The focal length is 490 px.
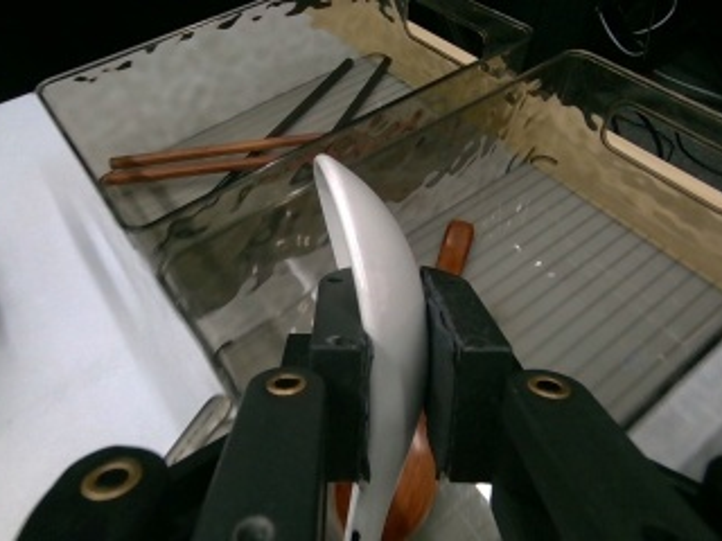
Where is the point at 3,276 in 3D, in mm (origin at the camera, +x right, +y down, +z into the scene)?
(-222, 3, 293)

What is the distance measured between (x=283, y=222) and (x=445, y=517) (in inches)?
5.73

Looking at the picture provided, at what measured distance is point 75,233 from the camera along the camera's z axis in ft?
1.02

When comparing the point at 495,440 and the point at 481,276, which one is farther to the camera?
the point at 481,276

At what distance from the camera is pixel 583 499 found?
4.8cm

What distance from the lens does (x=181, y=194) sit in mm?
328

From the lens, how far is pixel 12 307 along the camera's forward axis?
27.8cm

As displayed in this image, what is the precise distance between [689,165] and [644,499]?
273 millimetres

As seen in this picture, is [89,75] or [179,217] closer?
[179,217]

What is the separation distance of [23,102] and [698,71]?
1619 millimetres

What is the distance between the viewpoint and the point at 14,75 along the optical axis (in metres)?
0.51

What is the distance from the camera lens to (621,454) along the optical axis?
0.179 feet

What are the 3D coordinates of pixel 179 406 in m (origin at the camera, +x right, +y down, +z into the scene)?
(-0.090, 0.067, 0.238)

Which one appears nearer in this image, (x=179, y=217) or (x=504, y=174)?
(x=179, y=217)

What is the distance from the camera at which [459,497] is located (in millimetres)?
209

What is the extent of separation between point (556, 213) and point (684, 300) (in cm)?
8.3

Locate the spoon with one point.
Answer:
(375, 253)

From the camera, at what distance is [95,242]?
307 millimetres
